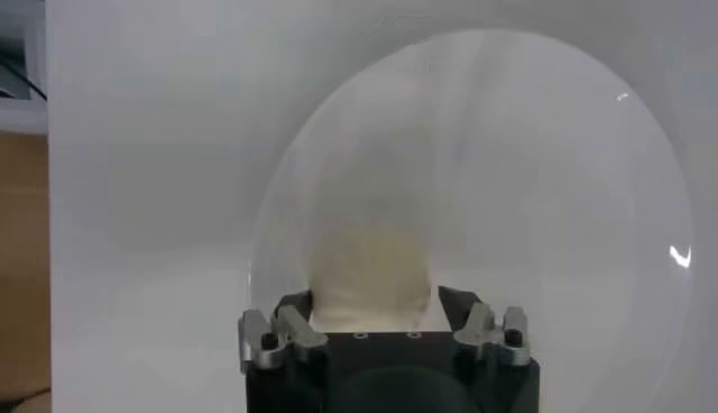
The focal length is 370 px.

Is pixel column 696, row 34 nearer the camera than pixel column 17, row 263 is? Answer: Yes.
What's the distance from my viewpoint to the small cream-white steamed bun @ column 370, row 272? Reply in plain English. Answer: I'd estimate 24.7 centimeters.
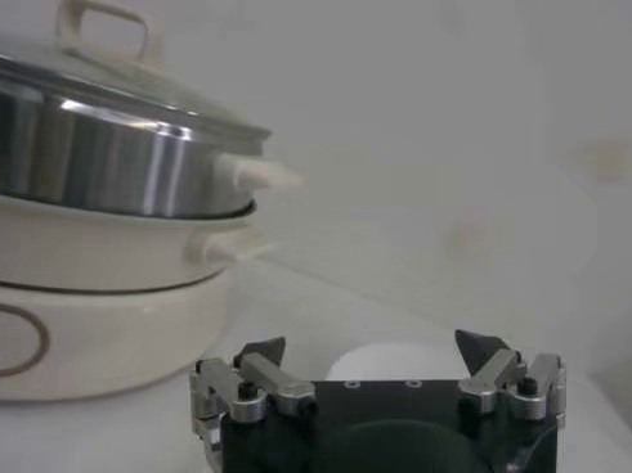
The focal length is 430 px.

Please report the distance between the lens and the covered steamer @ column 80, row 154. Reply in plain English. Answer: Its depth is about 25.5 centimeters.
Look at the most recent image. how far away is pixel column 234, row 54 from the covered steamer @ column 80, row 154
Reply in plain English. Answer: It's about 51.9 centimeters.
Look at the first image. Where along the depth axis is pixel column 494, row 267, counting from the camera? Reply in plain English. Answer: The camera is 25.8 centimeters from pixel column 494, row 267.
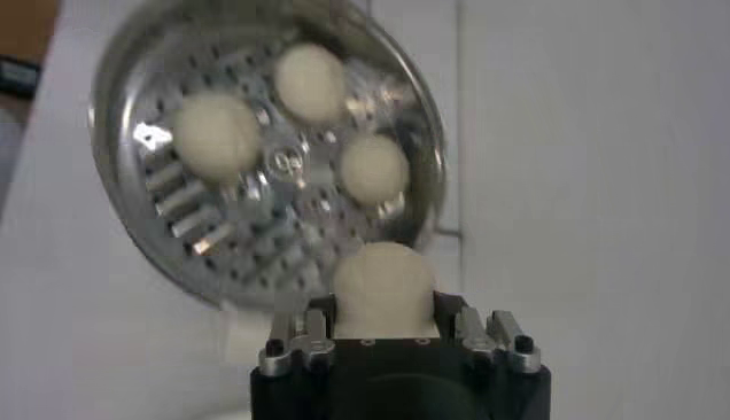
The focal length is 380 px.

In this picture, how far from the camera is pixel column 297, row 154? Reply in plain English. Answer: The depth is 38.9 centimeters.
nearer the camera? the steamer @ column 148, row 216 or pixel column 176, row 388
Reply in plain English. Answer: the steamer @ column 148, row 216
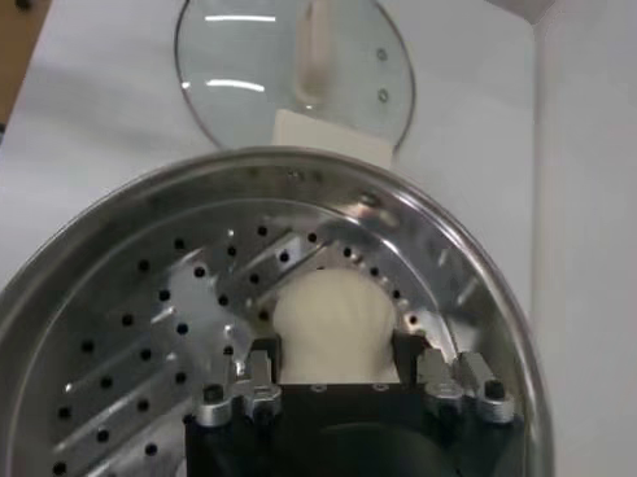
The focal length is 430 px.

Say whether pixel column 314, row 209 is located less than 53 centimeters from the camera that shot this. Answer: Yes.
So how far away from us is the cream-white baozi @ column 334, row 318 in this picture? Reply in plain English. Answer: Looks like 23.2 centimeters.
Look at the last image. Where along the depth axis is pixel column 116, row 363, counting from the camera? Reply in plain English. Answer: That's 24.2 centimeters.
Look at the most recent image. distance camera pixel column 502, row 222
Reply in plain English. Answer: Maybe 53.4 centimeters.
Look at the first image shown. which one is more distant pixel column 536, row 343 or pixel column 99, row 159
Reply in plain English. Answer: Pixel column 536, row 343, it's more distant.
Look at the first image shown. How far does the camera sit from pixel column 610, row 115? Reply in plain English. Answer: Close to 24.8 centimeters.
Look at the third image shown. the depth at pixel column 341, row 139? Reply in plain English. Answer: Pixel column 341, row 139 sits about 41.2 centimeters away.
